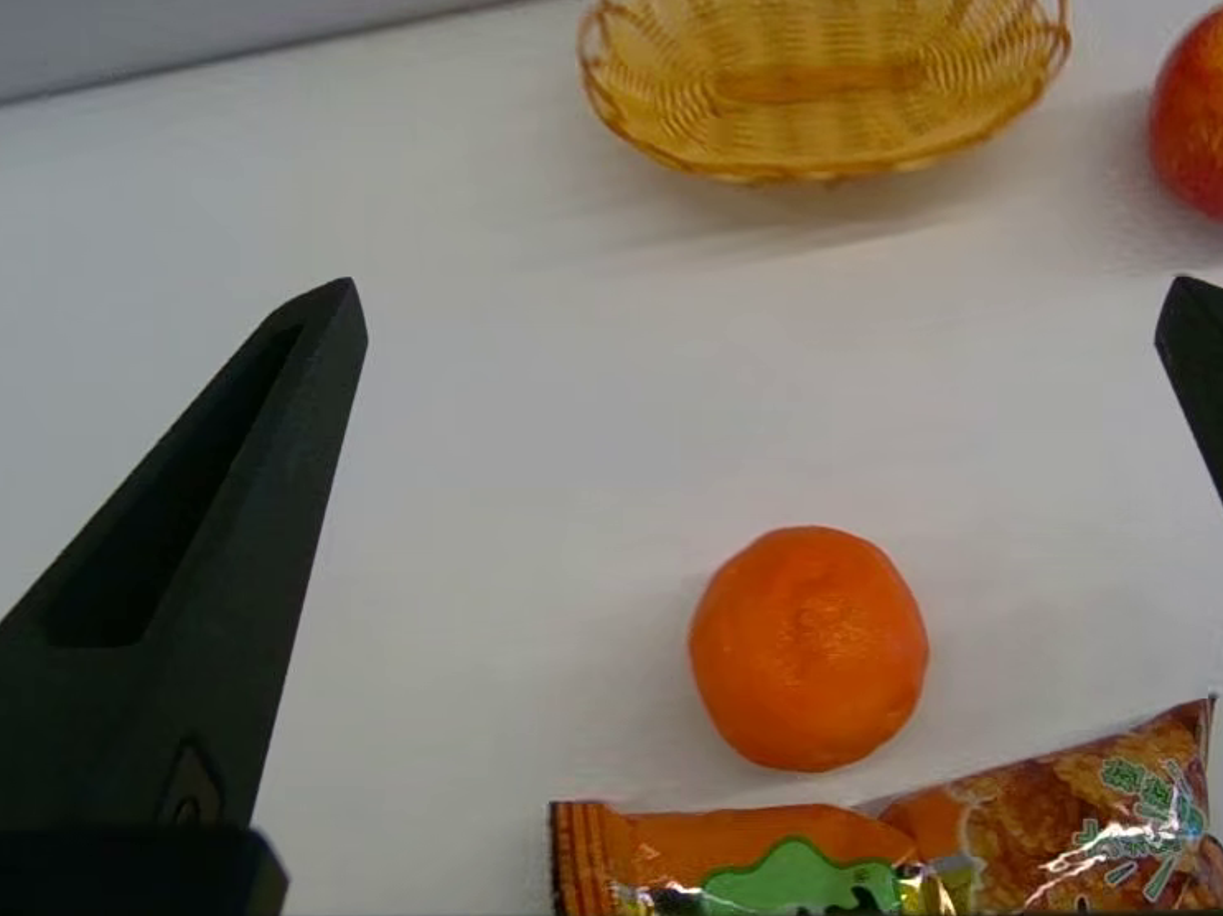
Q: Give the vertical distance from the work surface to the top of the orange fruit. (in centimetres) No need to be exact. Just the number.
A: 7
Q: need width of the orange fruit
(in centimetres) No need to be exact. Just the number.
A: 7
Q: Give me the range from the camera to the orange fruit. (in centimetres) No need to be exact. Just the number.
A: 31
